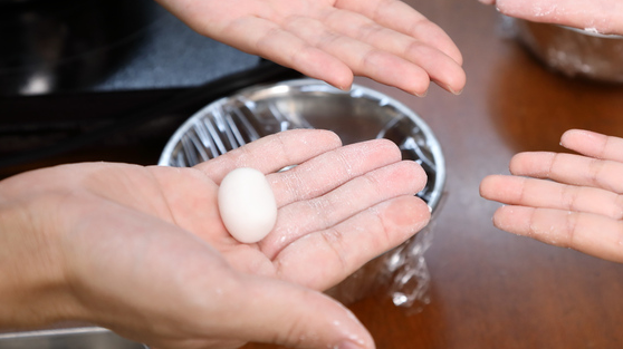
Determine the distance from the white dough ball at (247, 204) to the stainless steel bowl at (351, 128). Tell me briefly. -> Estimated: 110 millimeters.
Find the depth of the white dough ball at (247, 204). Answer in a sentence. -> The depth is 487 millimeters.
Which of these two is further from the camera: the spot at (154, 40), the spot at (373, 177)? Tell me briefly. -> Probably the spot at (154, 40).
